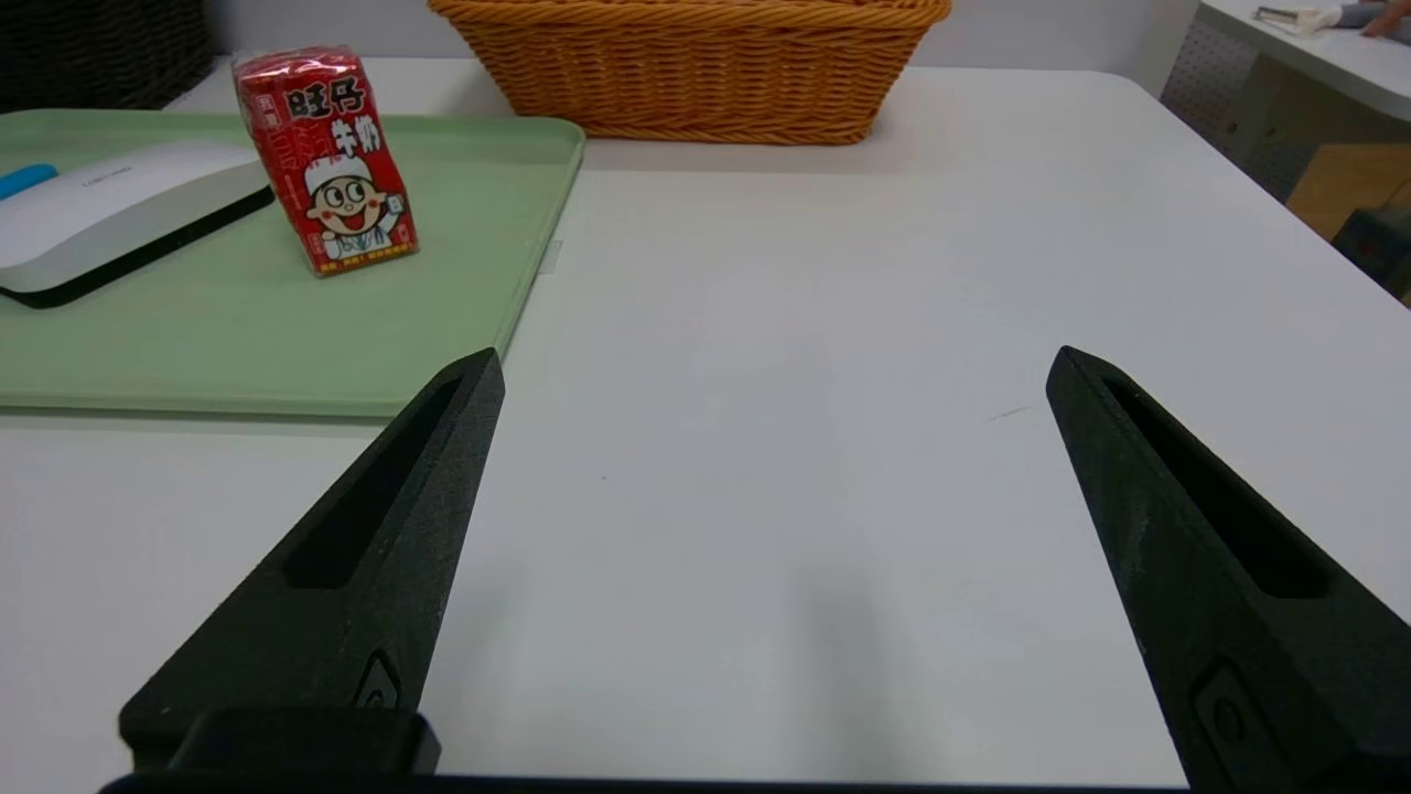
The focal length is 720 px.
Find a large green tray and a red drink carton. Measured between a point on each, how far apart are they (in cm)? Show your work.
Large green tray: pixel (223, 334), depth ~ 30.0 cm
Red drink carton: pixel (301, 86), depth ~ 28.6 cm
Difference in the image plane ~ 10.7 cm
Depth difference = 30.0 - 28.6 = 1.4 cm
Distance = sqrt(difference in the image plane**2 + depth difference**2) = sqrt(10.7**2 + 1.4**2) = 10.8 cm
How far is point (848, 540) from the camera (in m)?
0.23
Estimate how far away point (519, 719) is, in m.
0.18
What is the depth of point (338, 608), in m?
0.07
